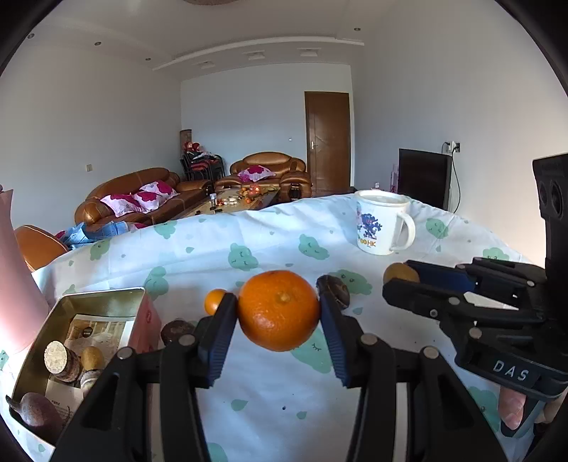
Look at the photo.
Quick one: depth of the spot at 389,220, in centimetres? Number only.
31.2
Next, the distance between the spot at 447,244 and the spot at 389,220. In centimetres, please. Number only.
14.4
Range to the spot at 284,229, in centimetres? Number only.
38.4
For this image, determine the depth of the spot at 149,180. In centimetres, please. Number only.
270.8
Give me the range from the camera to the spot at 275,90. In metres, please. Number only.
3.494
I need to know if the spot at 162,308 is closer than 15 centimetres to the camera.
nope
